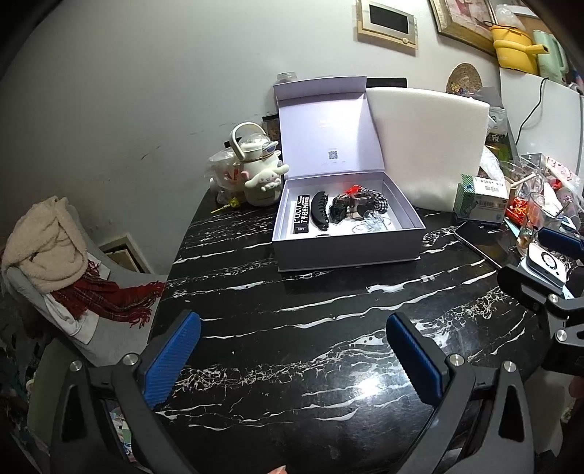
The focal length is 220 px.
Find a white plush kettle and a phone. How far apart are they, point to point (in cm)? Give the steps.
White plush kettle: at (262, 168), depth ≈ 44.4 cm
Phone: at (469, 232), depth ≈ 31.6 cm
Gap across the image ≈ 41.1 cm
Depth gap = 44.4 − 31.6 = 12.8 cm
Straight-line distance = √(gap across the image² + depth gap²) = √(41.1² + 12.8²) = 43.0 cm
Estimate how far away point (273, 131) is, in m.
0.60
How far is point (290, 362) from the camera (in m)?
0.23
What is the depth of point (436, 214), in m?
0.39
